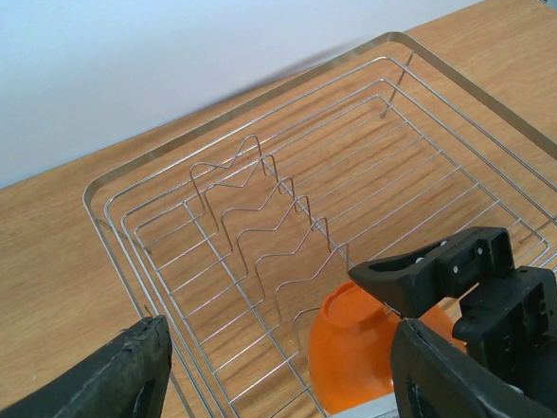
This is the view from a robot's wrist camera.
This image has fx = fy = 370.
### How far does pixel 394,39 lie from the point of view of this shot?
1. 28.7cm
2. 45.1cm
2

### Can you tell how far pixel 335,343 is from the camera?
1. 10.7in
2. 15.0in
1

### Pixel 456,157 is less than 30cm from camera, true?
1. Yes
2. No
2

